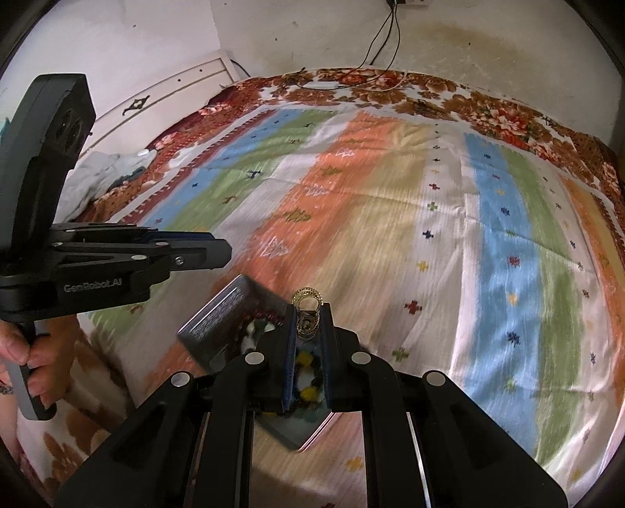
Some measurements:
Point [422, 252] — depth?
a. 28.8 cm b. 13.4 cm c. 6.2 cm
a
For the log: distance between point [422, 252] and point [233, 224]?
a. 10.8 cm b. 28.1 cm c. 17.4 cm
b
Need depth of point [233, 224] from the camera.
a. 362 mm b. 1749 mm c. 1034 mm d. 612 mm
a
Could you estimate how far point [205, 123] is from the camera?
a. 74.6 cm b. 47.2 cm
a
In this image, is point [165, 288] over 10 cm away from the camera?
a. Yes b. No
a
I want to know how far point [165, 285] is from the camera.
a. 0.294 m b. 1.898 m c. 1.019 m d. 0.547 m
a
